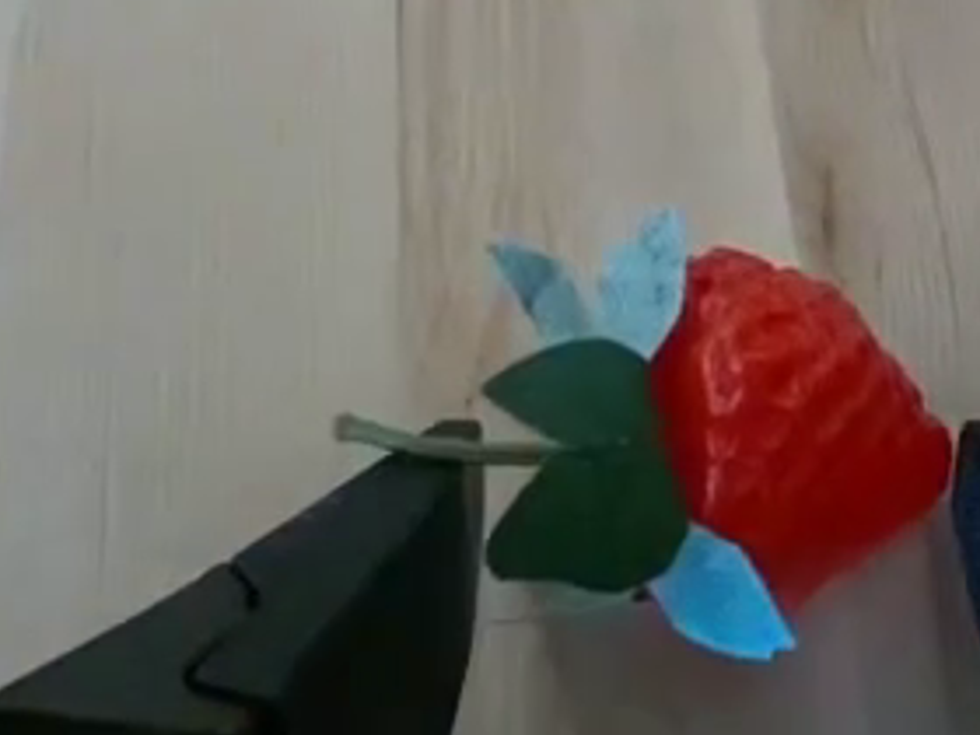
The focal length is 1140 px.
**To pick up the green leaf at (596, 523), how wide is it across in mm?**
12 mm

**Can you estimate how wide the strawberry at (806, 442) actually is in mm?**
23 mm

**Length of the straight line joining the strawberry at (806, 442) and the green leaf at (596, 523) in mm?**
20 mm

